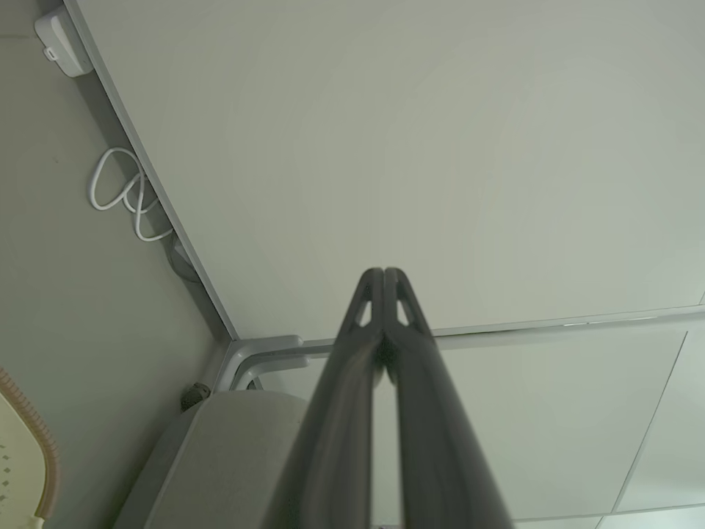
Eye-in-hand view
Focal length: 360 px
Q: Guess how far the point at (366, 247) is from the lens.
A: 78.2cm.
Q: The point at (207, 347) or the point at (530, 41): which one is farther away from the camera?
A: The point at (207, 347).
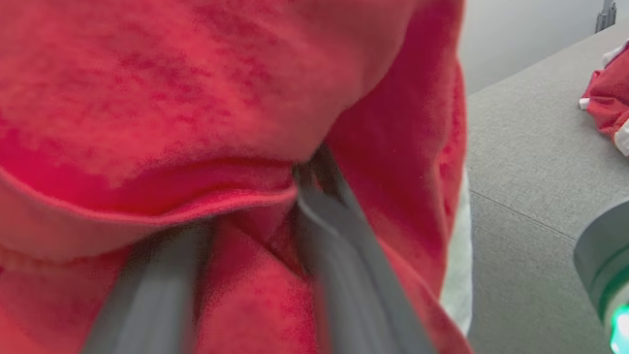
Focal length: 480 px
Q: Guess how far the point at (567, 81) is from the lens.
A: 67.3cm.
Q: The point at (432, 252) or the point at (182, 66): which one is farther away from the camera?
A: The point at (432, 252).
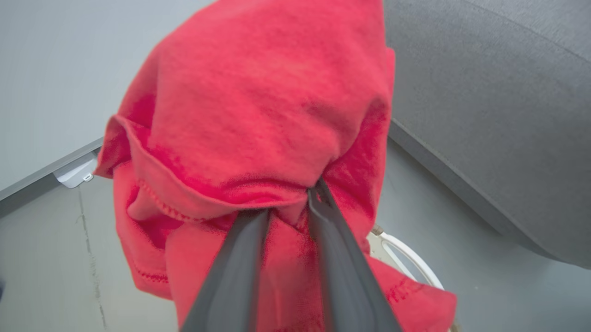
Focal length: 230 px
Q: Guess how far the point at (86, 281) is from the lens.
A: 41.1cm.
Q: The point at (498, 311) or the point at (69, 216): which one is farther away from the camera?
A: The point at (69, 216).
